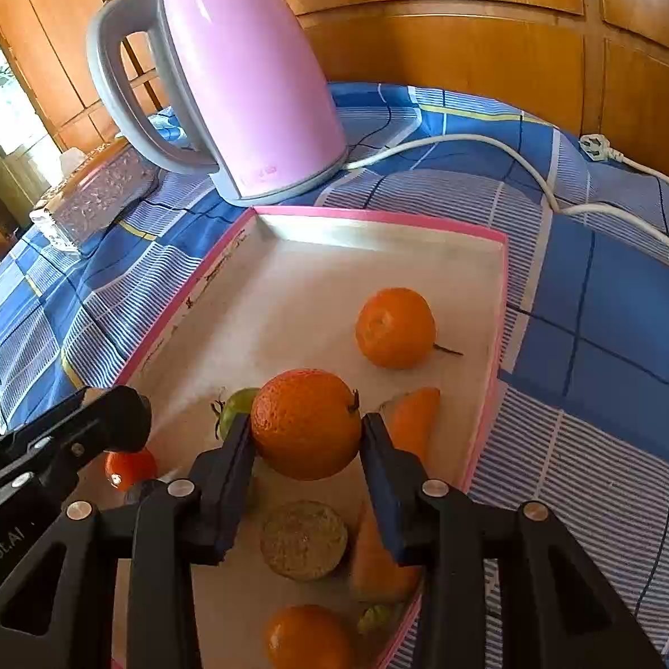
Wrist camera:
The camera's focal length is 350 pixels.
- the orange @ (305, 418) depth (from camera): 0.104 m
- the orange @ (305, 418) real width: 0.036 m
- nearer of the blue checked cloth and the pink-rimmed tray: the blue checked cloth
